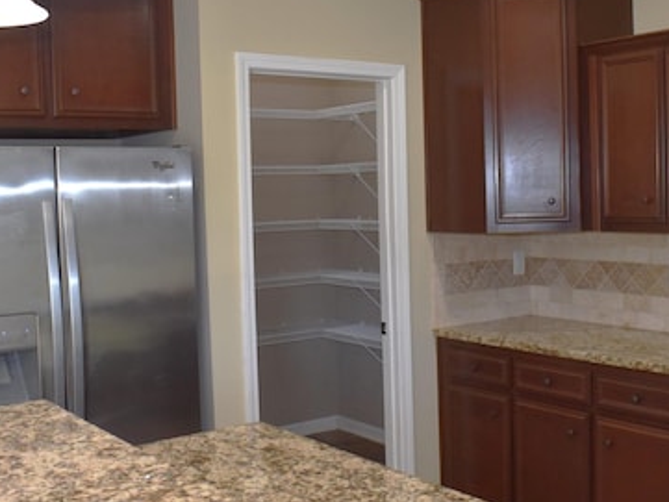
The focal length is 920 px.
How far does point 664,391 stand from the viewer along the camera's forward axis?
314 centimetres

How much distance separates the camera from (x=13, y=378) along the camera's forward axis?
3.14 meters

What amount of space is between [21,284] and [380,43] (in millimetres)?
1781

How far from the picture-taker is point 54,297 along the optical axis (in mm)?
3184

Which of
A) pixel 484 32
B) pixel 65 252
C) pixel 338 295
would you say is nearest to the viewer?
pixel 65 252

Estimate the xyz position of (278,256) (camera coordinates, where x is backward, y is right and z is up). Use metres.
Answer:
(-5.50, -0.33, -0.03)

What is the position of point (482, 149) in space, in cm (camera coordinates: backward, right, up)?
(-379, 61, 42)

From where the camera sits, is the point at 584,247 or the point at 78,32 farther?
the point at 584,247

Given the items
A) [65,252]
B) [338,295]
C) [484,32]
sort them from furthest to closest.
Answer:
[338,295]
[484,32]
[65,252]

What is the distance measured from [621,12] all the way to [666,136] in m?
0.71

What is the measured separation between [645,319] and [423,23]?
1.61 m

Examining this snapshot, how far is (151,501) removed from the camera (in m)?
1.25

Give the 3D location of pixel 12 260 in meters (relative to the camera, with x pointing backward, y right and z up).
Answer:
(-3.11, -1.07, -0.03)

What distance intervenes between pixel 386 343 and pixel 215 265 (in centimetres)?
95

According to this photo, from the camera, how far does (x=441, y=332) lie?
13.4ft

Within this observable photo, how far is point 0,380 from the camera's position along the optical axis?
3114 mm

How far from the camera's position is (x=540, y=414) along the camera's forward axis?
11.9 ft

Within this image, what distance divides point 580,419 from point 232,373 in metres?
1.34

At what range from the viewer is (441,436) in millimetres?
4139

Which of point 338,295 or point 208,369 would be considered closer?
point 208,369

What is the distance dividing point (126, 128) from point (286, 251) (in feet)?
6.52

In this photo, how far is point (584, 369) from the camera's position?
342 cm

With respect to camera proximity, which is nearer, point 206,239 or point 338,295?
point 206,239
